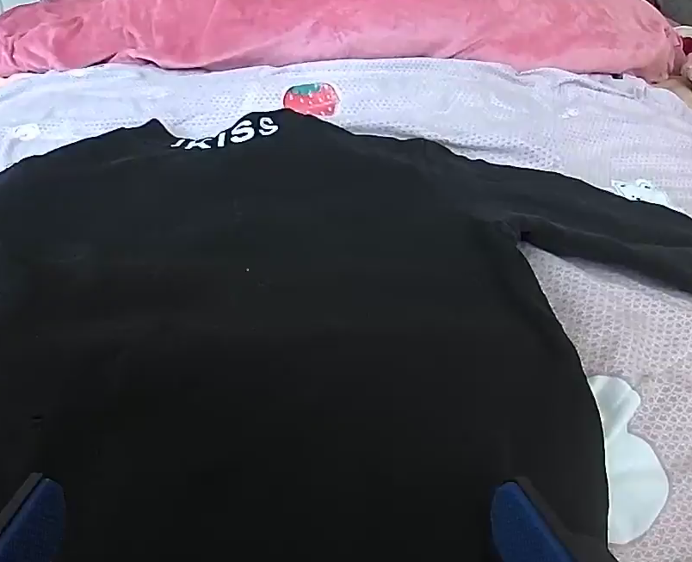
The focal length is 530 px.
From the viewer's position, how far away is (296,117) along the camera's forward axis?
1.456 feet

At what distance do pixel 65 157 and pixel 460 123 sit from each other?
354mm

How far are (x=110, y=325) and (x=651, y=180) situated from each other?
1.447ft

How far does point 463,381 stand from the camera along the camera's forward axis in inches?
8.37

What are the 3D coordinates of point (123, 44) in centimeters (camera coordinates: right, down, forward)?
(-31.4, -35.9, 67.5)

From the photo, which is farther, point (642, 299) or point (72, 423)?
point (642, 299)

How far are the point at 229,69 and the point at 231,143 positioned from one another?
25.2 cm

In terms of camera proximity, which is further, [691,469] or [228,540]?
[691,469]

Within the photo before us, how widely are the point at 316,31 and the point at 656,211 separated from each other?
0.43 m

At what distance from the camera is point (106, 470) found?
0.17 meters

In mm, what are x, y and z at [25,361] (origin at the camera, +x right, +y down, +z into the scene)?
(-151, 36, 216)

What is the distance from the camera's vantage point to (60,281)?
0.27 m

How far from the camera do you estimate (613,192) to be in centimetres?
39.1

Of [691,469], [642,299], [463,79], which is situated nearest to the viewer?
[691,469]

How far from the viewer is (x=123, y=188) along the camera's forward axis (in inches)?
14.07

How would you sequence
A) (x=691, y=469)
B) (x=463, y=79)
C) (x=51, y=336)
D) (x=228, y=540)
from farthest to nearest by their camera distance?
(x=463, y=79) → (x=51, y=336) → (x=691, y=469) → (x=228, y=540)

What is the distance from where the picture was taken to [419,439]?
190 mm

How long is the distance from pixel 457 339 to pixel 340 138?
0.24 metres

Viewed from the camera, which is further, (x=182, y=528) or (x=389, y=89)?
(x=389, y=89)

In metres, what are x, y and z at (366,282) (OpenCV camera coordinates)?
(0.010, 0.001, 0.269)

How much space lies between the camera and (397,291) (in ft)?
0.86

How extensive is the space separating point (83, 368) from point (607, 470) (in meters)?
0.23

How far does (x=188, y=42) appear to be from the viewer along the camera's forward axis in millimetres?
623
